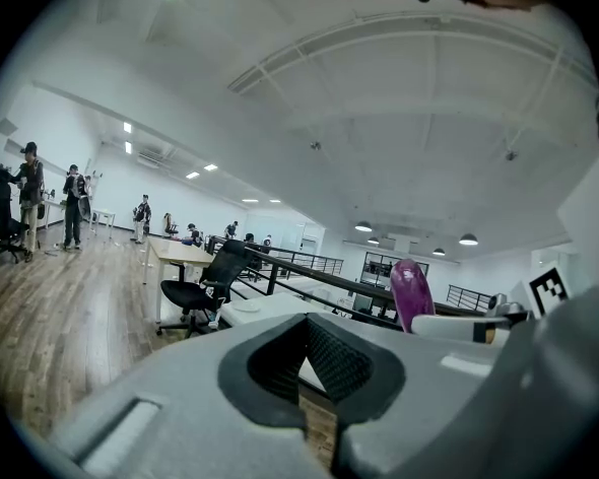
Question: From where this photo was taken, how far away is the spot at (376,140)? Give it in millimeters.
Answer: The depth is 2695 millimeters.

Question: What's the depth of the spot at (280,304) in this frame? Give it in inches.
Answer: I'd say 40.3 inches.

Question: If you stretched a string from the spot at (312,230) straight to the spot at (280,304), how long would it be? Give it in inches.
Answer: Roughly 225.7 inches in a straight line.

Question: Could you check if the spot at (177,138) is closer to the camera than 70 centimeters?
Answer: no

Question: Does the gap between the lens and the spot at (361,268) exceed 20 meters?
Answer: no

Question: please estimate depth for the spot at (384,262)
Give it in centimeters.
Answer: Looks like 701.8 centimeters.

